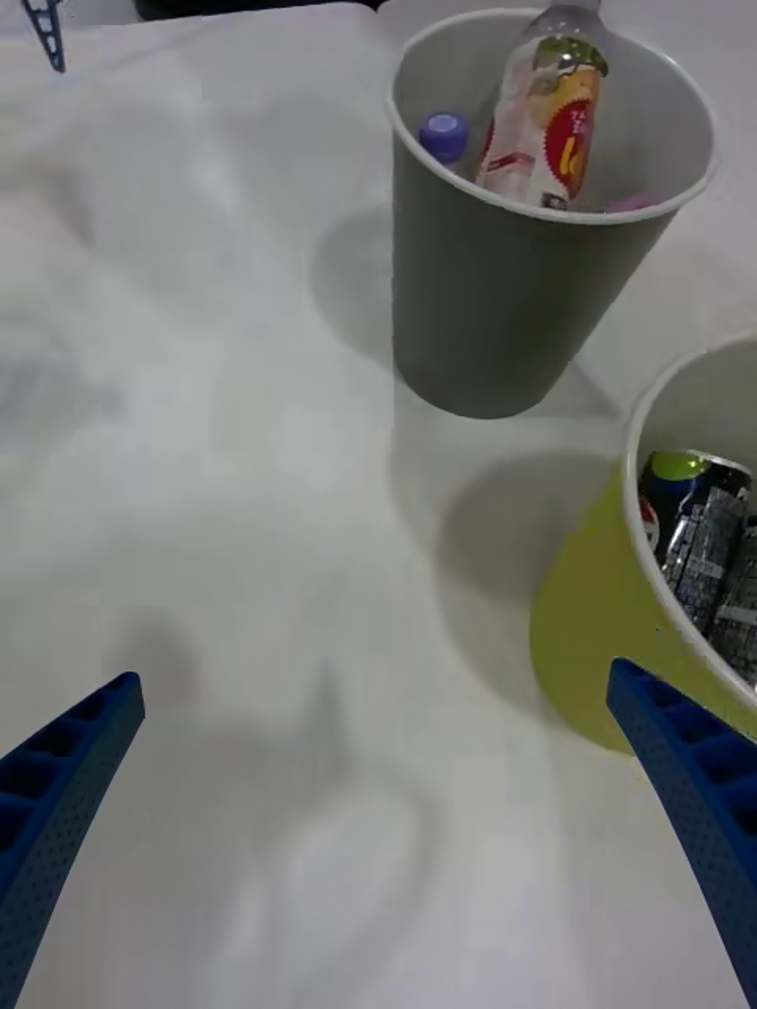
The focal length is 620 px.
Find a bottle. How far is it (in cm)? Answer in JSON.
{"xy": [540, 131], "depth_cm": 36.0}
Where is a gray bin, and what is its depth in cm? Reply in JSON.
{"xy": [477, 303], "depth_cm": 40.4}
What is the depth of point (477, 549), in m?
0.49
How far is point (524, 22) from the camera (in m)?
0.41
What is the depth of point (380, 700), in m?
0.43
